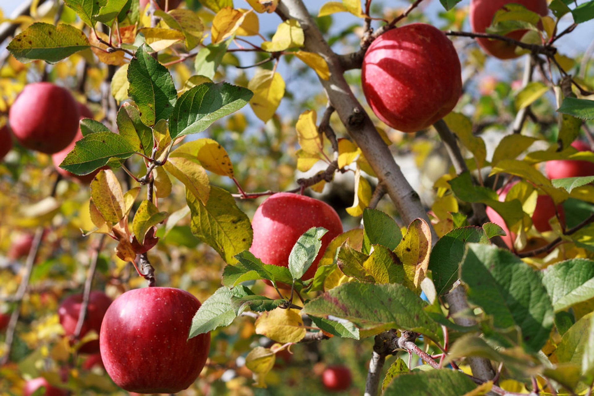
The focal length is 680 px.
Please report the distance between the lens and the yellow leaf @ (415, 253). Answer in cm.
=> Somewhere near 45.9 cm.
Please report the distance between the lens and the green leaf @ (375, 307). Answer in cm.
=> Somewhere near 38.5 cm.
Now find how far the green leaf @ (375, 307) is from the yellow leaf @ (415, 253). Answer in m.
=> Roughly 0.085 m.
